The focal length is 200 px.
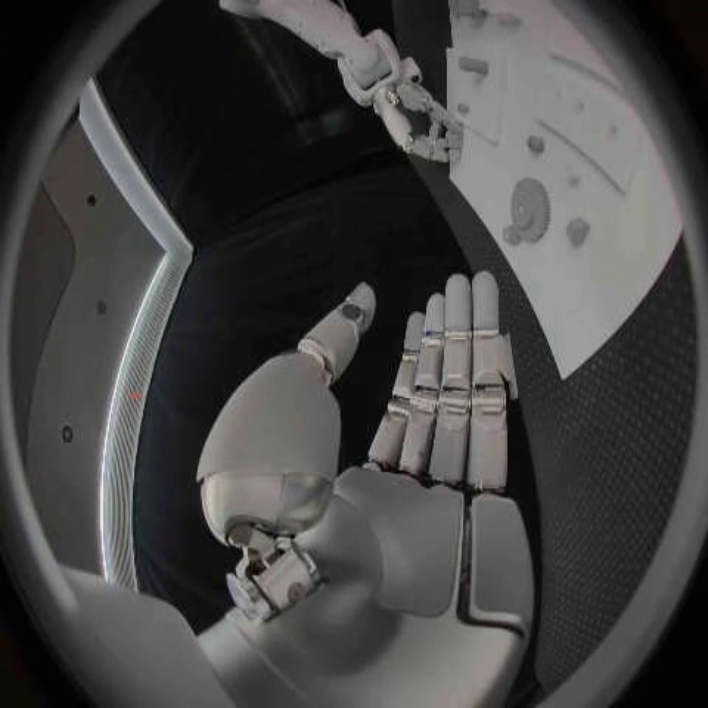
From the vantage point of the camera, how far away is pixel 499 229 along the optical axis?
22.6 cm

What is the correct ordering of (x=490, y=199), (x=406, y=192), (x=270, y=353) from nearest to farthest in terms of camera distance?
(x=490, y=199)
(x=270, y=353)
(x=406, y=192)

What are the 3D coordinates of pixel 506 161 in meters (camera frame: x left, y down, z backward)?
(-0.188, -0.194, -0.166)

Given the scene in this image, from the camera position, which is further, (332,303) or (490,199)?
(332,303)

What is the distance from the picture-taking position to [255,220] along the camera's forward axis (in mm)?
1216

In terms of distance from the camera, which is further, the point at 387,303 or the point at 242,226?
the point at 242,226

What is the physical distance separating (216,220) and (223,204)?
14.5cm

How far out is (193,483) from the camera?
588 mm

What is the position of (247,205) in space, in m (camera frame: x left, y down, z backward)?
(0.805, -0.864, -1.180)

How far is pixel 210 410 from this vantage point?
2.305ft

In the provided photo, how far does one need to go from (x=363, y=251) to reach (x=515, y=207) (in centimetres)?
75.1

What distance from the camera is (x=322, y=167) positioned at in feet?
3.623

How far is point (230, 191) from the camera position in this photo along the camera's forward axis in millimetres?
1050

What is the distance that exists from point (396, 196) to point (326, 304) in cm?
69.2

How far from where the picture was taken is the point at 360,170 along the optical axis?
3.810ft

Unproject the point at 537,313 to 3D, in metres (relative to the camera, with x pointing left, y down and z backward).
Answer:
(-0.222, -0.040, -0.186)

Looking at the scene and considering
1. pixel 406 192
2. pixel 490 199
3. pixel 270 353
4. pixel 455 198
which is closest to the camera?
pixel 490 199

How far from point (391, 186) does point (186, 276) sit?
1589mm

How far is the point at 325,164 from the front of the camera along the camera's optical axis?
42.90 inches

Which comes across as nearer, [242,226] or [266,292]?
[266,292]

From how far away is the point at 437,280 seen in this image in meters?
0.747

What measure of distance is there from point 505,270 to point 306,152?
1312 millimetres

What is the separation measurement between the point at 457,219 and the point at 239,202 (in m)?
1.469
